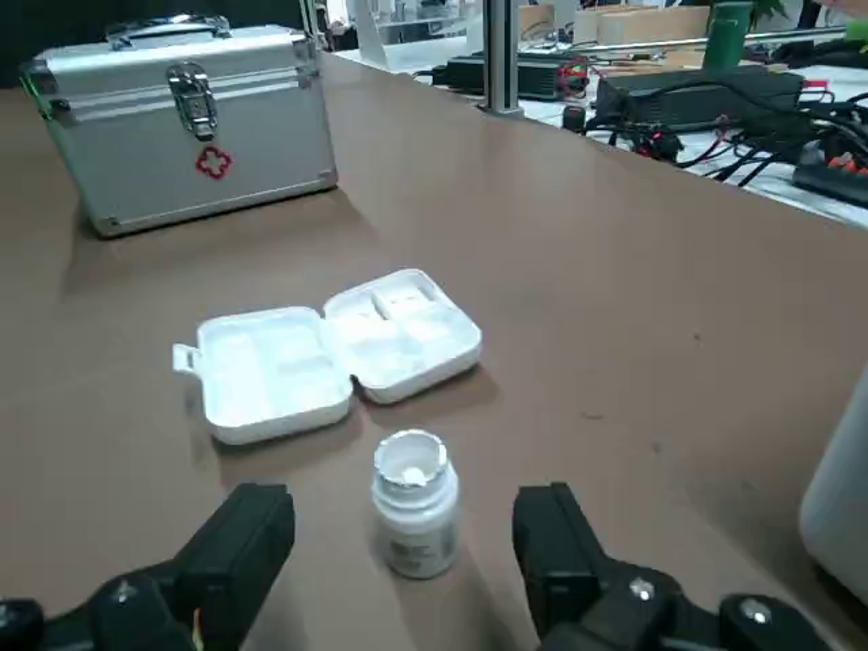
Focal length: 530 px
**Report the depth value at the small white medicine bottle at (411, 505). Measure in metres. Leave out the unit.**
0.186

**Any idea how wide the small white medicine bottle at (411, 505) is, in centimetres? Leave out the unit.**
3.1

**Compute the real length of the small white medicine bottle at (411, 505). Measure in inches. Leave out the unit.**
2.4

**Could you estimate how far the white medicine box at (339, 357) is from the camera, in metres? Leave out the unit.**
0.310

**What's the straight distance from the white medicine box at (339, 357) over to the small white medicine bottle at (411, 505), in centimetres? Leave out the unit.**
14.1

